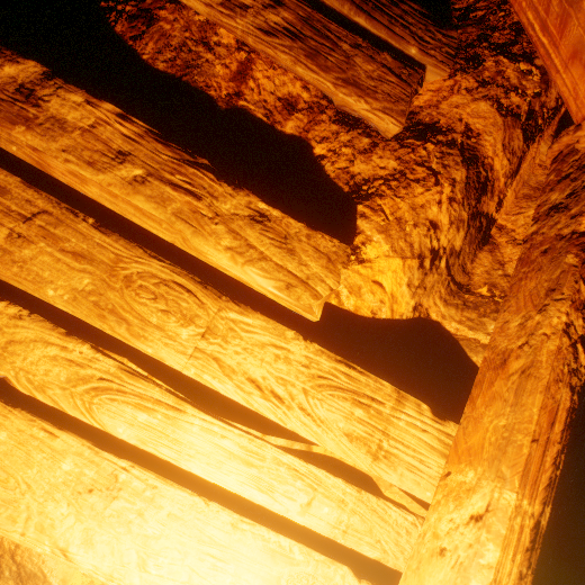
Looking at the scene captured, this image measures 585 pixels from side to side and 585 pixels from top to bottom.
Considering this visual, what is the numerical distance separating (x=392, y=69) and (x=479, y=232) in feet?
2.13

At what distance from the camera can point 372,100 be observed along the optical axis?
1239 millimetres

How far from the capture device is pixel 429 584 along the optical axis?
757 millimetres

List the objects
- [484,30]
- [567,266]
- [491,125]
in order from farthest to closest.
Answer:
[484,30], [491,125], [567,266]

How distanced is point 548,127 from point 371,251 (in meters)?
0.81

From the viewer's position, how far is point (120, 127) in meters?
1.00

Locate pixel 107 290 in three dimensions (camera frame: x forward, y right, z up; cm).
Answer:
(90, -48, 0)

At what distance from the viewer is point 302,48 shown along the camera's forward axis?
122 centimetres

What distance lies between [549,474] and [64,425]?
135 centimetres

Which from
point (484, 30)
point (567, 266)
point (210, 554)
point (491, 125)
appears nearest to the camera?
point (210, 554)

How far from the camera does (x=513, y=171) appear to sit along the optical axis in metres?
1.35

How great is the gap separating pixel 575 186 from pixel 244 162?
100cm

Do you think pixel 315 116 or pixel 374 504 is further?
pixel 315 116

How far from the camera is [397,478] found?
0.98 m

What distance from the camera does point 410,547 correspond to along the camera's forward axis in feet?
3.10

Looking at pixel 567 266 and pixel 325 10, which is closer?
pixel 567 266

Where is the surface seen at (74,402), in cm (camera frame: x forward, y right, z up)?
(83, -53, -27)

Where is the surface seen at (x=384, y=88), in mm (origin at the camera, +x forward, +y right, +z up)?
(1261, 300, 673)

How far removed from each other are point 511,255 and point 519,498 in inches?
36.5

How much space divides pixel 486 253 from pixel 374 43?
2.84 feet

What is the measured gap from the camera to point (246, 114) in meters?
1.30

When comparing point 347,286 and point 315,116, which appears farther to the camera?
point 315,116

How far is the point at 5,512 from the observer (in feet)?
2.42
